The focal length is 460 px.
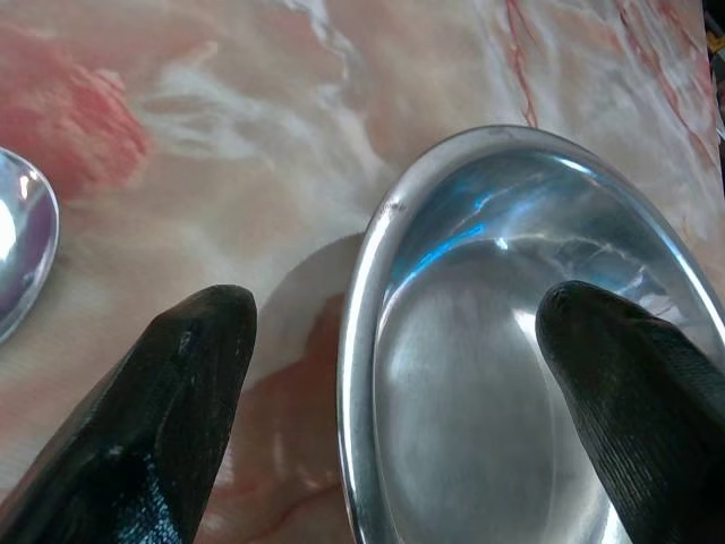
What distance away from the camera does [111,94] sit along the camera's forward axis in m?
0.129

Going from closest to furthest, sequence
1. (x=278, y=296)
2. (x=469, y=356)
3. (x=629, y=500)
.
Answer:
(x=629, y=500)
(x=278, y=296)
(x=469, y=356)

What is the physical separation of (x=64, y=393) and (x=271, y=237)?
6.5 cm

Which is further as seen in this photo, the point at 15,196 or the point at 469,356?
the point at 469,356

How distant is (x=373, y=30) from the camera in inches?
7.88

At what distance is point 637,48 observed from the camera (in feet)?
1.239

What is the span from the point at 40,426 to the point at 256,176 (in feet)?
0.280

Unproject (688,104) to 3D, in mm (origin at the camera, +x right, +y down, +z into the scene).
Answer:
(278, -147, 396)

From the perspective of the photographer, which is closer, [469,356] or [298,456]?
[298,456]

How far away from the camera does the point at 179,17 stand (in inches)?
5.93

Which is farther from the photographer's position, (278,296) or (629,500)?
(278,296)

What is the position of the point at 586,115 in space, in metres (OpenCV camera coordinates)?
(0.134, -0.097, 0.279)

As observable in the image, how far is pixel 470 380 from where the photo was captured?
6.27 inches

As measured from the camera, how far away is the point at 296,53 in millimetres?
171

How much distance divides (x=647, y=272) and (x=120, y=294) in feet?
0.604

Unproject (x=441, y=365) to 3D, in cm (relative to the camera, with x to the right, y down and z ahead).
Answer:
(2.5, 3.0, 15.4)

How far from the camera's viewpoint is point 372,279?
0.103 m

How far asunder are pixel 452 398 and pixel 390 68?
0.451ft

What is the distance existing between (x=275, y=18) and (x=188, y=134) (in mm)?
68

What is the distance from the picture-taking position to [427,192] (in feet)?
0.401

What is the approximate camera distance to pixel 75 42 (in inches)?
5.09

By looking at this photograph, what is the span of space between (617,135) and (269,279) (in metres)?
0.264

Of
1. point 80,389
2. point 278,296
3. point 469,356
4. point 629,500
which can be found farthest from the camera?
point 469,356
